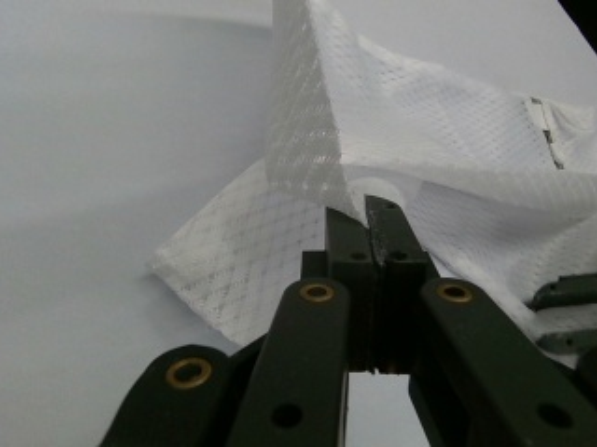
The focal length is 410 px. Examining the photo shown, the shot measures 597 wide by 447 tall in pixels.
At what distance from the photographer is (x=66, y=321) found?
0.436 feet

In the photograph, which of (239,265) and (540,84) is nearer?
(239,265)

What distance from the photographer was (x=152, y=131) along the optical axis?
17.4 centimetres

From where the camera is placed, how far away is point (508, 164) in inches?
11.35

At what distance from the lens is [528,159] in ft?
1.005

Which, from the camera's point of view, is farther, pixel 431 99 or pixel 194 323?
pixel 431 99

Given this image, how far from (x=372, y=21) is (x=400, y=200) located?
15.1 centimetres

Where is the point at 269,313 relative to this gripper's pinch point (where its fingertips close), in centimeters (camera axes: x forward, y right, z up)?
(5.1, -2.7, -3.4)

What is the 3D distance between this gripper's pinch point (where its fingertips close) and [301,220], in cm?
7.5

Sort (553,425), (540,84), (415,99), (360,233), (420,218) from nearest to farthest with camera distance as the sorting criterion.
1. (553,425)
2. (360,233)
3. (420,218)
4. (415,99)
5. (540,84)

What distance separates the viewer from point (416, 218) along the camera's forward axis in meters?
0.219

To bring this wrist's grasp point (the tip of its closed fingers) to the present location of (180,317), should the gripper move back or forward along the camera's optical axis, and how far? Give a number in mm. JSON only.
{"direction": "forward", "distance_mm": 37}

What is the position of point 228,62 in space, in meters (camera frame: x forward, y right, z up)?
(0.210, -0.036, 0.083)

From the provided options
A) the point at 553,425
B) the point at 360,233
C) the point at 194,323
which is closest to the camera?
the point at 553,425

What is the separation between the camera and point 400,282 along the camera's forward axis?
8.4 centimetres

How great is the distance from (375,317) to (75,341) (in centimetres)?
10.0

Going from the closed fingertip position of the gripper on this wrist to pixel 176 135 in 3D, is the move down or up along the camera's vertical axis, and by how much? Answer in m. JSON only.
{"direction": "up", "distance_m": 0.041}

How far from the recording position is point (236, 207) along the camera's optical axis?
0.576 ft

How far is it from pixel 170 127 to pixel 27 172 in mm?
57

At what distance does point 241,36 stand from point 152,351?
0.168 m

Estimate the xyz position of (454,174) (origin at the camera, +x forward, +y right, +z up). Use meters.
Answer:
(0.227, 0.089, 0.028)

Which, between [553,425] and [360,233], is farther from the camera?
[360,233]

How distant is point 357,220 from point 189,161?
9.5 cm

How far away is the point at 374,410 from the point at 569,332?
0.123 metres

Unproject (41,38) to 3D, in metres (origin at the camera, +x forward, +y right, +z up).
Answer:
(0.170, -0.105, 0.076)

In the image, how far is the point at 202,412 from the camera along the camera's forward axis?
0.052 meters

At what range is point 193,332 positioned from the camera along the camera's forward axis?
148mm
